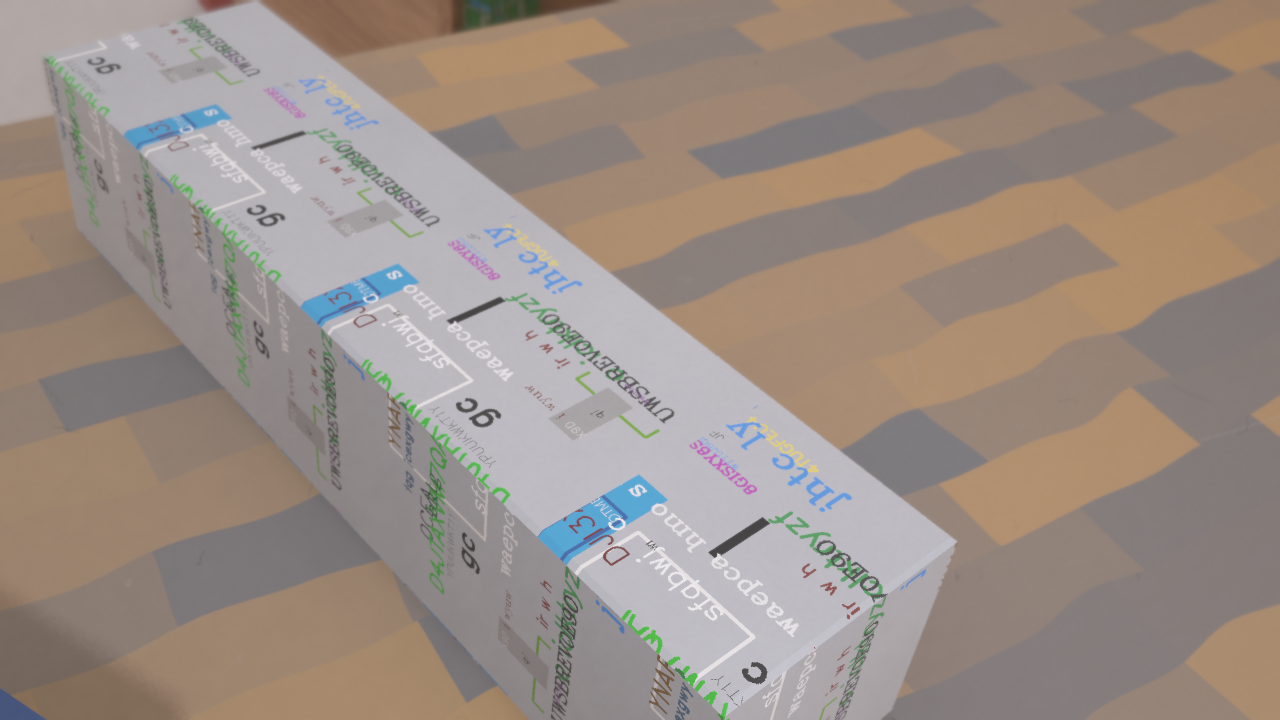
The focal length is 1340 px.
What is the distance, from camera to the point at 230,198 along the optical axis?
0.218 metres

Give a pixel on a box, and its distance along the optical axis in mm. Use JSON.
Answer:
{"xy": [488, 393], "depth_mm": 189}

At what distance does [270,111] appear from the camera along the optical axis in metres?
0.239

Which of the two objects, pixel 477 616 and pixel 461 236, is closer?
pixel 477 616

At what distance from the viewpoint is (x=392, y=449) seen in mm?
195

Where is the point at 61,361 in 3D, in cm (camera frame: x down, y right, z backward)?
(0.0, -10.5, -24.3)

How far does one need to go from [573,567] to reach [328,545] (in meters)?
0.065

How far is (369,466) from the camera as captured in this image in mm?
204

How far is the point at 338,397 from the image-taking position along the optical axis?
0.665 ft

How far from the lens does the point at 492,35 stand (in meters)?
0.352

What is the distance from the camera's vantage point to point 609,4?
373 mm

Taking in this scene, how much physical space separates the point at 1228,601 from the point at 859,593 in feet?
0.312

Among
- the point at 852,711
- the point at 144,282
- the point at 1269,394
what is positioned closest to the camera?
the point at 852,711

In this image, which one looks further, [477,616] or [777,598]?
[477,616]

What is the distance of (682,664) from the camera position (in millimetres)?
158

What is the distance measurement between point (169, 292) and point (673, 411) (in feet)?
0.349

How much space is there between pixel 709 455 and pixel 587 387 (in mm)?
21

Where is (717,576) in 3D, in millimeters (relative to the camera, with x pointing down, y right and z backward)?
(27, 10, -169)
